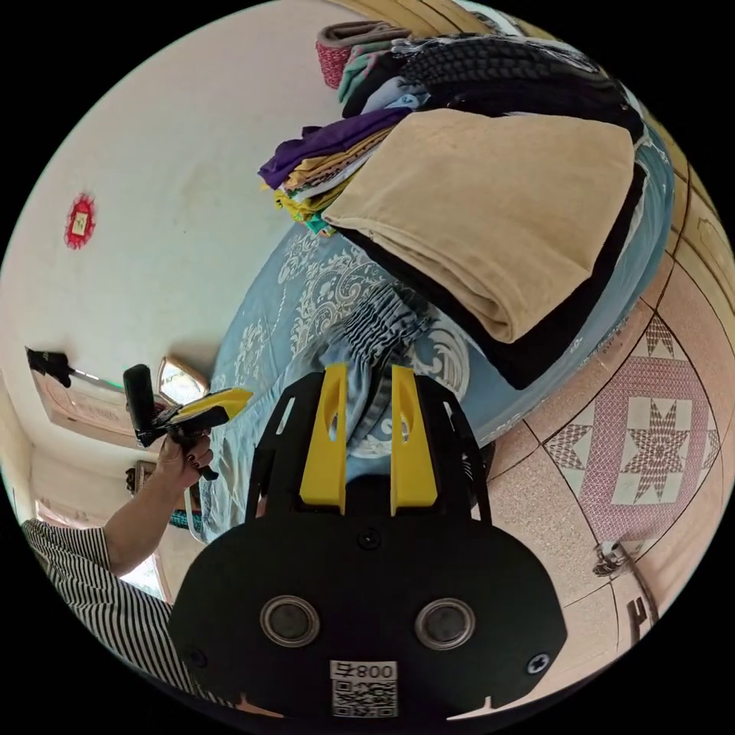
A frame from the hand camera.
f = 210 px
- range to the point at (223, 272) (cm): 82.5
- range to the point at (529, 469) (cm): 55.2
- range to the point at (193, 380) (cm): 106.8
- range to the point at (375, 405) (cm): 25.5
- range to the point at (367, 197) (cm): 22.2
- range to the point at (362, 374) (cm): 25.3
